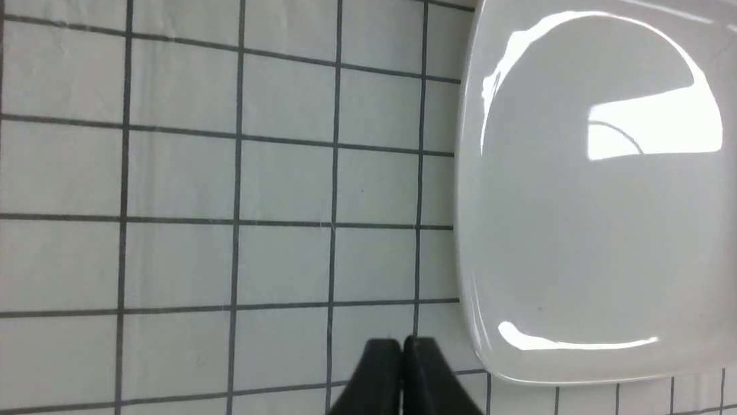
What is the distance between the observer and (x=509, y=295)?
1.093 feet

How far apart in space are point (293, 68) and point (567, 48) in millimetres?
159

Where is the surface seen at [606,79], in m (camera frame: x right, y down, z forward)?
(0.140, -0.075, 0.359)

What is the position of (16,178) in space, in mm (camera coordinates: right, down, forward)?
(-143, -12, 252)

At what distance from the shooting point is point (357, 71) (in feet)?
1.017

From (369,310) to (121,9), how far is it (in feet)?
0.591

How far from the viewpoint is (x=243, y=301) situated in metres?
0.288

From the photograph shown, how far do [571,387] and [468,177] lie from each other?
0.471ft

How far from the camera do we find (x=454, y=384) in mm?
95

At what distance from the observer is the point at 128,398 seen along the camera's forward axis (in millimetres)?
269

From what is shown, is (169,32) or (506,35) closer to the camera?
(169,32)

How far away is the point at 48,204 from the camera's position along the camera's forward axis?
257 mm

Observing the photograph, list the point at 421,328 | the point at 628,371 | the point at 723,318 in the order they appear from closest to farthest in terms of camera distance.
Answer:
the point at 421,328
the point at 628,371
the point at 723,318

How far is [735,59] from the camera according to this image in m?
0.390

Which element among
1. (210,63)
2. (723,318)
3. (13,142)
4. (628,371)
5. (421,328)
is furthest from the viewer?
(723,318)

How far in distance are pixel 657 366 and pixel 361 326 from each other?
7.52 inches

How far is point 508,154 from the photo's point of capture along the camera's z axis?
0.334m

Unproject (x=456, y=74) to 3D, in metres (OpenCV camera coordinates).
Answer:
(0.048, -0.072, 0.332)

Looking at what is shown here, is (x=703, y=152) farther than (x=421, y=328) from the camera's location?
Yes

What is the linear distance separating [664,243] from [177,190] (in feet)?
0.949

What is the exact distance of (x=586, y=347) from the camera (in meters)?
0.353

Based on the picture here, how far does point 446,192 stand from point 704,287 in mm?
194
